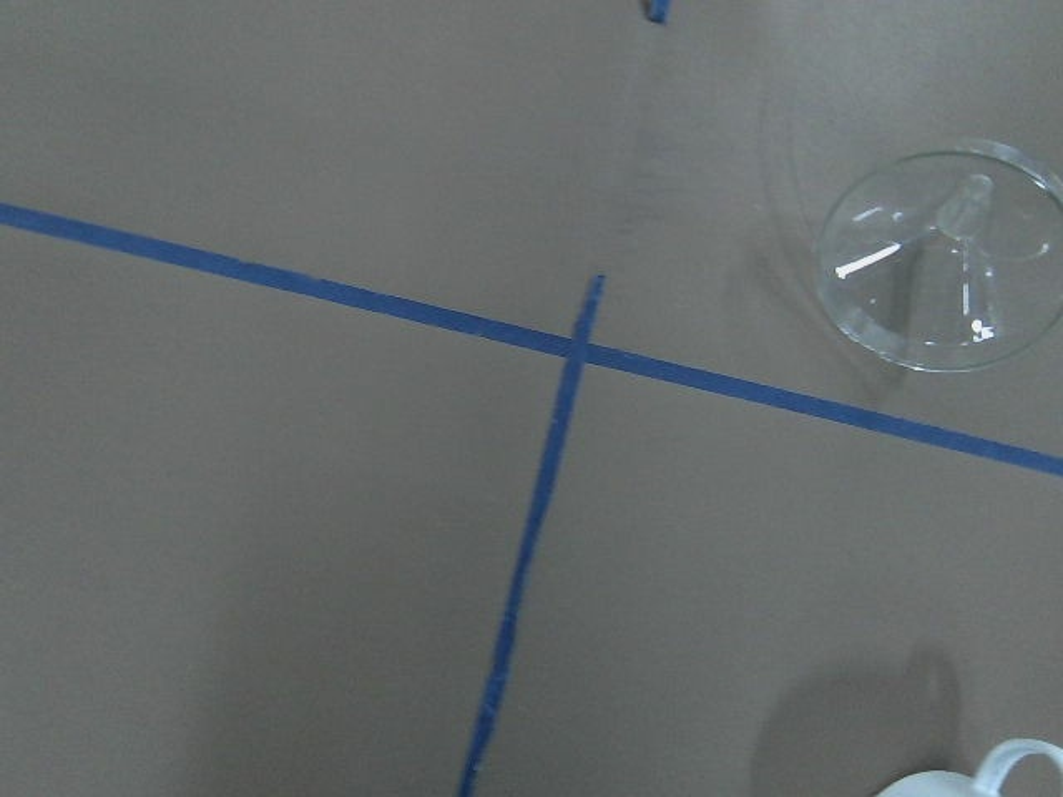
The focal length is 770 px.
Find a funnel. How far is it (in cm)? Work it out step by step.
Position in the image: (944, 256)
Opposite edges: (940, 150), (940, 371)
Size in the image = 371 - 150 = 221 px
Physical size ≈ 12.1 cm
Distance from the camera = focal length · physical size / size in the image = 770 · 12.1 / 221 = 42.2 cm
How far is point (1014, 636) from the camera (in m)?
0.411
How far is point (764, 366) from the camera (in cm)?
40.0
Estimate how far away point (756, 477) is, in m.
0.396
